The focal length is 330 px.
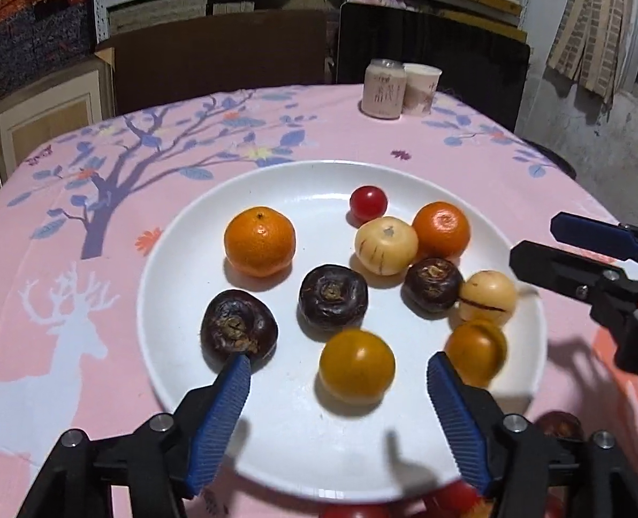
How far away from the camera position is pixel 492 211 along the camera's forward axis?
31.5 cm

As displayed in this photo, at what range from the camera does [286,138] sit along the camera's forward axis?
403 millimetres

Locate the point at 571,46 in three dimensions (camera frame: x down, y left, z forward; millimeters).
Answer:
(-985, -1103, 904)

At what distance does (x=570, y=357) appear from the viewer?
18.7 cm

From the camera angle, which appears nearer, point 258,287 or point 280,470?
point 280,470

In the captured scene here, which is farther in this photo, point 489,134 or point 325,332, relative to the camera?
point 489,134

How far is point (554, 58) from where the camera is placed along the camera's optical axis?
1.036 meters

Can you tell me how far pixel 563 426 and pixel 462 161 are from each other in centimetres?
34.9

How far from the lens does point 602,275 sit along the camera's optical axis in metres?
0.089

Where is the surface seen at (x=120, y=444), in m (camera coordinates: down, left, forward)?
(0.046, 0.051, 0.063)

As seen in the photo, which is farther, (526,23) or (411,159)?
(526,23)

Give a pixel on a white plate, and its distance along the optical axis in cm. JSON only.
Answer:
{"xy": [289, 437], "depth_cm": 14.5}

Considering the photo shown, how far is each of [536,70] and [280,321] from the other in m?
1.846

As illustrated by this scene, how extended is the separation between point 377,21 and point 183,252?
48.59 inches

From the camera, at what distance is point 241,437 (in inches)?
5.27

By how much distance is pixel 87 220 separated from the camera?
0.271 meters

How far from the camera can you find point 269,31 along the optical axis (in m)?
1.021

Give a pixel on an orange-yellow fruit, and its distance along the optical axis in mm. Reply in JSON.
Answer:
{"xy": [356, 365], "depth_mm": 143}

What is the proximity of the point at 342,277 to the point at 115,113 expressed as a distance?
1273 millimetres
